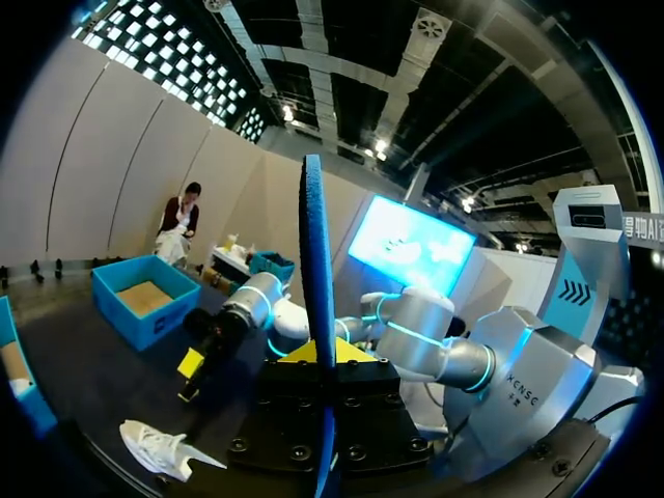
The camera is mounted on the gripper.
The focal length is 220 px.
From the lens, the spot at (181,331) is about 0.65 meters away.
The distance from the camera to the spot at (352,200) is 2.36 meters.
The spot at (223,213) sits 2.56 meters from the camera.
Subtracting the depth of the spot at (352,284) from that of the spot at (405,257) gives -0.42 meters.
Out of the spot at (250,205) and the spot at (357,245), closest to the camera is the spot at (357,245).
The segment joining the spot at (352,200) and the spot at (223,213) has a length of 1.63 meters.
